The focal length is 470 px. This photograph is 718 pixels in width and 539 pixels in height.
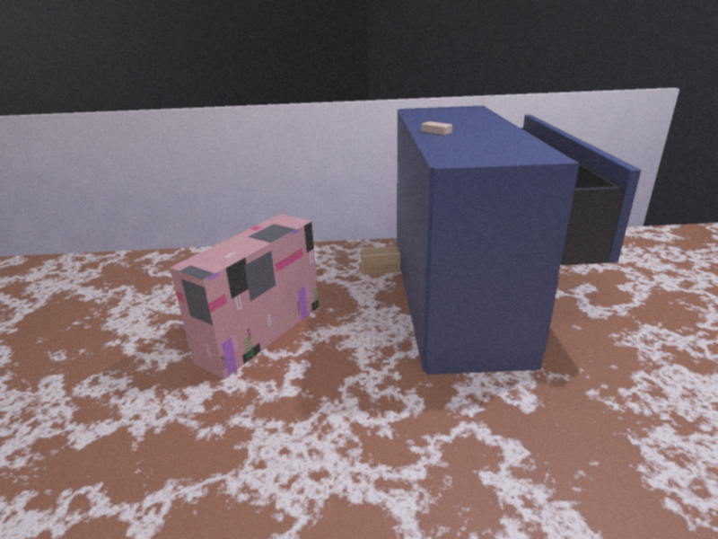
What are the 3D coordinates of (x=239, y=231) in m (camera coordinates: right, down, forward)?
(-0.350, -0.112, 1.369)

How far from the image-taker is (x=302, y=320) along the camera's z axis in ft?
2.519

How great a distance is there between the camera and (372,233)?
1.387m

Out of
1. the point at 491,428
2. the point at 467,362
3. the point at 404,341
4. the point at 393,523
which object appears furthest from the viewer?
the point at 404,341

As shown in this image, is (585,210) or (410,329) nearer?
(585,210)

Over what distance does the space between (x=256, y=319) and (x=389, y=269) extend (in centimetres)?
31.3

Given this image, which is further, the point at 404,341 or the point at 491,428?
the point at 404,341

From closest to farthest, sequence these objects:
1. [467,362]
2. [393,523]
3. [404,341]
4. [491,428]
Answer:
[393,523], [491,428], [467,362], [404,341]

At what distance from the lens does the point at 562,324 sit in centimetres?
73.2

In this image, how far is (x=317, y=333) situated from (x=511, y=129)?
418mm

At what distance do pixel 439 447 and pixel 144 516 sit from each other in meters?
0.315

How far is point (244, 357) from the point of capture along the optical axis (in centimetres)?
66.9

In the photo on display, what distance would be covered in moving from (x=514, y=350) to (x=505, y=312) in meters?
0.065

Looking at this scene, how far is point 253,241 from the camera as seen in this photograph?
66.7 cm

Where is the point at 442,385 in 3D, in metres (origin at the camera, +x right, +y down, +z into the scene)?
(0.110, 0.154, 0.619)

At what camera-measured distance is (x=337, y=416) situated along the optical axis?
1.894 ft

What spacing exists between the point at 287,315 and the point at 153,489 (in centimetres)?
30.5

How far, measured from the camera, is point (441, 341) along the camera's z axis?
0.614 m

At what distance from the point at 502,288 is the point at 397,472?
0.249 m

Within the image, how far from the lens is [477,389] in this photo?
61.1cm

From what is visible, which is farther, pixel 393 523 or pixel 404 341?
pixel 404 341

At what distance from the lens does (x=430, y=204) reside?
0.532 meters

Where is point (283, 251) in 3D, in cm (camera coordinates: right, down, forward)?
(-11.1, -2.6, 68.8)
